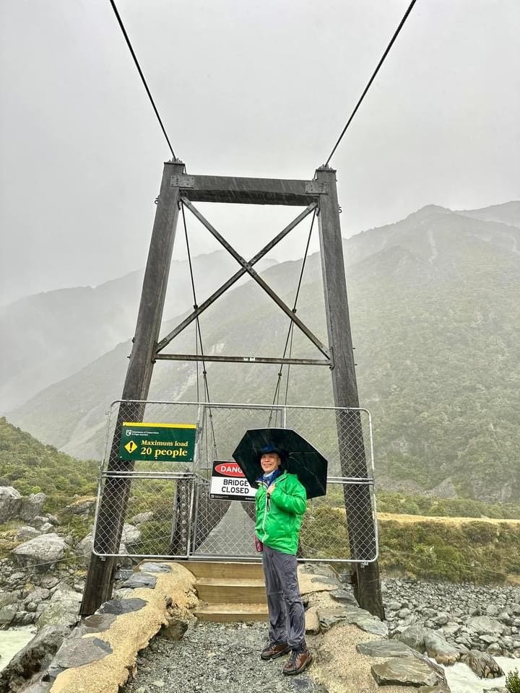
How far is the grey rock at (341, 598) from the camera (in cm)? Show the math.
Edges: (329, 593), (357, 602)
Real size ≈ 27.4 cm
Size in the image = √((357 − 329)² + (602 − 593)²) = 29 px
Focal length ≈ 420 px
Depth = focal length × real size / size in the image = 420 × 27.4 / 29 = 396.8 cm
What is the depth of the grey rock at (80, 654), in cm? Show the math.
Edges: (55, 659), (108, 642)
Real size ≈ 35.2 cm
Size in the image = √((108 − 55)² + (659 − 642)²) = 56 px
Depth = focal length × real size / size in the image = 420 × 35.2 / 56 = 264.0 cm
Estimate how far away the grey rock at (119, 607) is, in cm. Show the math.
Edges: (99, 608), (146, 605)
Real size ≈ 37.8 cm
Size in the image = √((146 − 99)² + (608 − 605)²) = 47 px
Depth = focal length × real size / size in the image = 420 × 37.8 / 47 = 337.8 cm
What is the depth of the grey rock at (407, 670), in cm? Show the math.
Edges: (371, 672), (441, 675)
Real size ≈ 39.0 cm
Size in the image = √((441 − 371)² + (675 − 672)²) = 70 px
Depth = focal length × real size / size in the image = 420 × 39.0 / 70 = 234.0 cm
